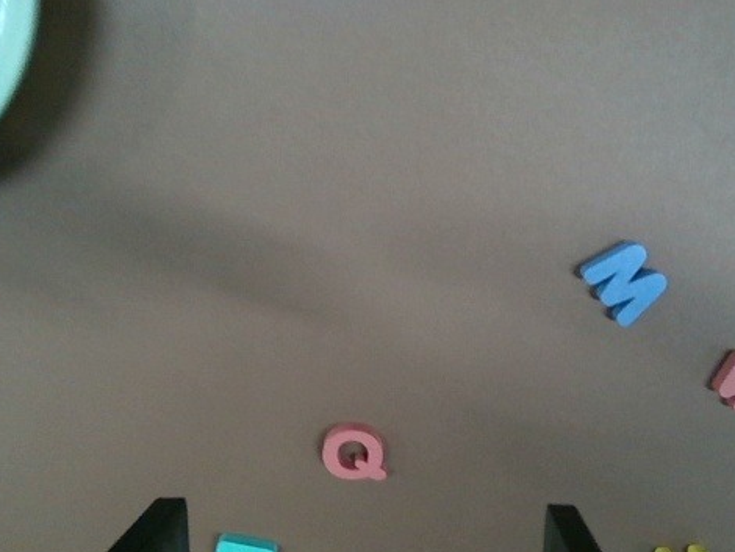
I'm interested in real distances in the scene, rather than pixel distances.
Distance, point 179,368 to point 263,177?
Answer:
0.112 m.
Let me know the depth of point 462,540.
Answer:
0.352 m.
If I'm looking through this camera, how far away is point 72,68?
Answer:
0.277 m.
